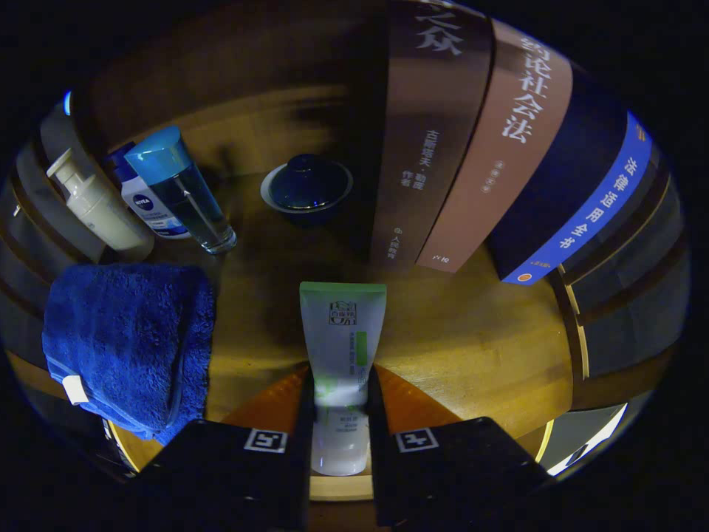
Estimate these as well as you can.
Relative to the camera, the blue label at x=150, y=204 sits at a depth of 16 cm.
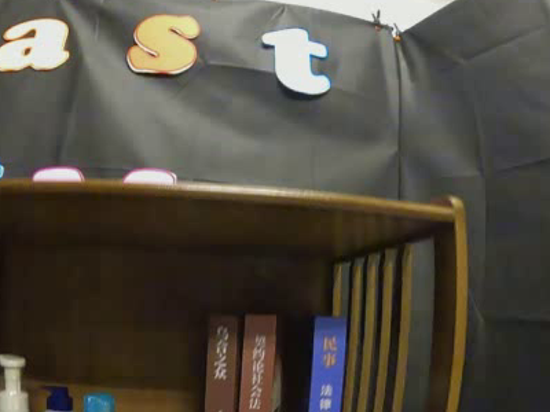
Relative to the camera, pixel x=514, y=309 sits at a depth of 89 cm.
